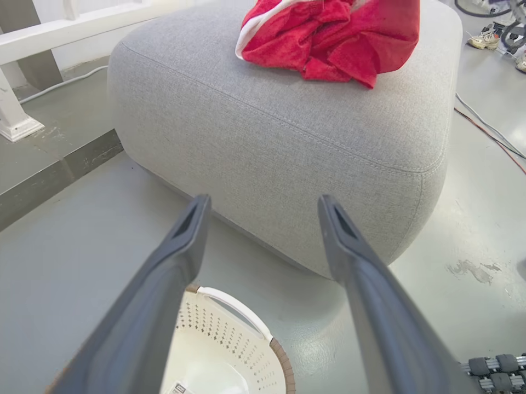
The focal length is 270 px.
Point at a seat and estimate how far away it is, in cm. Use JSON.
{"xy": [289, 137], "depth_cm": 31.9}
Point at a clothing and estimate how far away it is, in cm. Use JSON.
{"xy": [333, 38], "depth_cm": 31.4}
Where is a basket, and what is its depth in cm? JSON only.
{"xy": [234, 339], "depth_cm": 37.8}
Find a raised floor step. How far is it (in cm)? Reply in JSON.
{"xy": [15, 191], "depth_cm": 48.6}
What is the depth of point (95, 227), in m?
0.53
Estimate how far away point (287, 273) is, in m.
0.53
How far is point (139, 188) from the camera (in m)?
0.61
